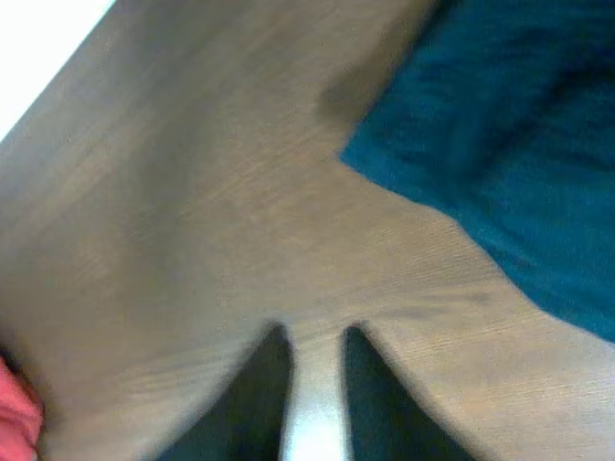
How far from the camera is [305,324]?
0.405 metres

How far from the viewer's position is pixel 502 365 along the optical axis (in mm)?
319

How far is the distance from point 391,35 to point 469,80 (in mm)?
102

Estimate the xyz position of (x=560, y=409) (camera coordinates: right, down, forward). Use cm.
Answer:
(18.8, 13.3, 30.3)

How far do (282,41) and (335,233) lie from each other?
0.580ft

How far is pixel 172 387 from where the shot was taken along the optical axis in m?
0.523

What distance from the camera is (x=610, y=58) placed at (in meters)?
0.215

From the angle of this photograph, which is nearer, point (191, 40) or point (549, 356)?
point (549, 356)

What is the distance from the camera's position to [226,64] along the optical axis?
1.317 feet

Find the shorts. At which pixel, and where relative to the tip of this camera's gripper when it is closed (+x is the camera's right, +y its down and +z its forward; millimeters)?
(575, 167), offset (134, -67, 111)

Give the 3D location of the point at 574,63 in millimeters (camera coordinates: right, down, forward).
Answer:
(146, -91, 222)

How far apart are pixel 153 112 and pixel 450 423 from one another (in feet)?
1.405

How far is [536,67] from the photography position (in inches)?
9.12

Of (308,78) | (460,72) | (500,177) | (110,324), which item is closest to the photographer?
(500,177)

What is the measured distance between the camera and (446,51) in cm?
25.1

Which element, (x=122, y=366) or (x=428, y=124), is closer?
(x=428, y=124)

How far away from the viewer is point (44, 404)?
70.1 cm

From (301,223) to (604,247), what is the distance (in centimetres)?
23.9
